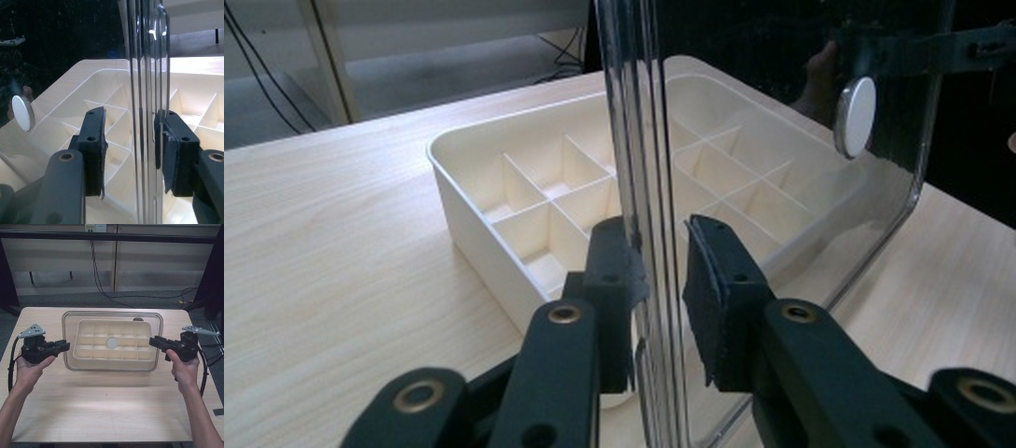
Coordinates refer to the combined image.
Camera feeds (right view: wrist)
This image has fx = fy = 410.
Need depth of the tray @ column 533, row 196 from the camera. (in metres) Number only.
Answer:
0.294
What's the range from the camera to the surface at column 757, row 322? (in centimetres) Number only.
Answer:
7.5
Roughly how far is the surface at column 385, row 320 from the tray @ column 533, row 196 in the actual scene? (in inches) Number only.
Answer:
4.8
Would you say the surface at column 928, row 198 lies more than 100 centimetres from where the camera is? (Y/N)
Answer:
N.
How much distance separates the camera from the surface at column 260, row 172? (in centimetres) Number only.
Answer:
31.5
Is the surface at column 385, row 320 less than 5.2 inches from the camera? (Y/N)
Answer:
N.
